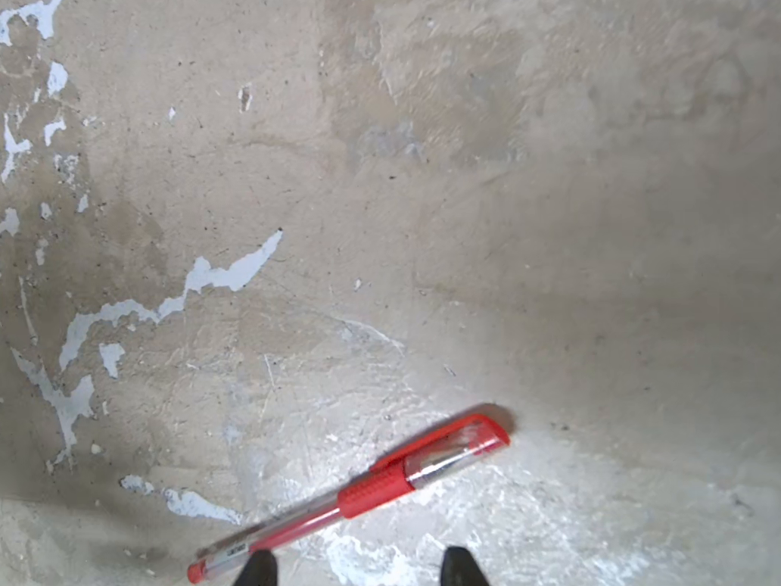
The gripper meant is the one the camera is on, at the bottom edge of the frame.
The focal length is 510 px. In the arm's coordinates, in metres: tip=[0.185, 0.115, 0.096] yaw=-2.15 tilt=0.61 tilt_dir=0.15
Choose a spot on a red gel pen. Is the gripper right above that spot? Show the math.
Red gel pen: pixel (469, 437)
Where the gripper would land: (460, 448)
Error right in the image ≈ 0.003 m
Error up in the image ≈ 0.003 m
Image right, in the arm's axes = (cos(yaw), sin(yaw)) = (cos(-2.15), sin(-2.15)) = (-0.547, -0.837)
Image up, in the arm's axes = (-sin(yaw), cos(yaw)) = (0.837, -0.547)
Move = error right · image right + error up · image up = 0.003 · (-0.547, -0.837) + 0.003 · (0.837, -0.547) = (0.001, -0.004) m
New position = tip + move = (0.185, 0.115) + (0.001, -0.004) = (0.186, 0.111) m
Length of the move = √(0.001² + (-0.004)²) = 0.004 m
Lined up (within 0.02 m)? 0.004 < 0.02, so yes
